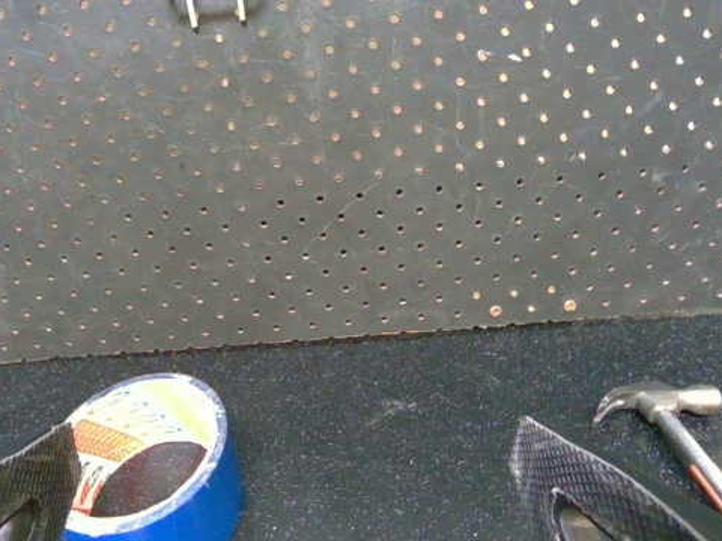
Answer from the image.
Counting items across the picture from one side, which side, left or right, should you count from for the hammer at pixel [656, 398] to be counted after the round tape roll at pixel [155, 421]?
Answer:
left
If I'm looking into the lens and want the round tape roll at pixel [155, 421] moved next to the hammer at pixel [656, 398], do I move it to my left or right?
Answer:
left
